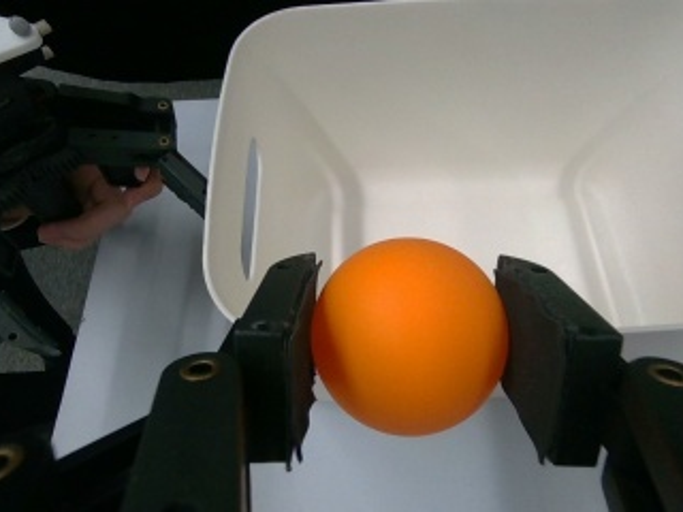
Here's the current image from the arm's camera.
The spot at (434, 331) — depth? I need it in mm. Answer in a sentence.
From the look of it, the spot at (434, 331) is 80 millimeters from the camera.
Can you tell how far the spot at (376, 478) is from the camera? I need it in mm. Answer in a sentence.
The camera is separated from the spot at (376, 478) by 271 millimeters.
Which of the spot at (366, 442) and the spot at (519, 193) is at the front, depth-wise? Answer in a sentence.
In the depth comparison of the spot at (366, 442) and the spot at (519, 193), the closer one is the spot at (366, 442).
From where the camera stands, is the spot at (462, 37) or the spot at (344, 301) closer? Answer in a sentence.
When the spot at (462, 37) and the spot at (344, 301) are compared by distance to the camera, the closer is the spot at (344, 301).
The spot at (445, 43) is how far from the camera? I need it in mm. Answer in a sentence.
The camera is separated from the spot at (445, 43) by 262 millimeters.
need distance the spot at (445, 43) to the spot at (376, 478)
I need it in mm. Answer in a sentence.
A straight line from the spot at (445, 43) to the spot at (376, 478) would be 255 millimeters long.
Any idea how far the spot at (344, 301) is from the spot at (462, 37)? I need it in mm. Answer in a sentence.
The direct distance between the spot at (344, 301) and the spot at (462, 37) works out to 228 millimeters.
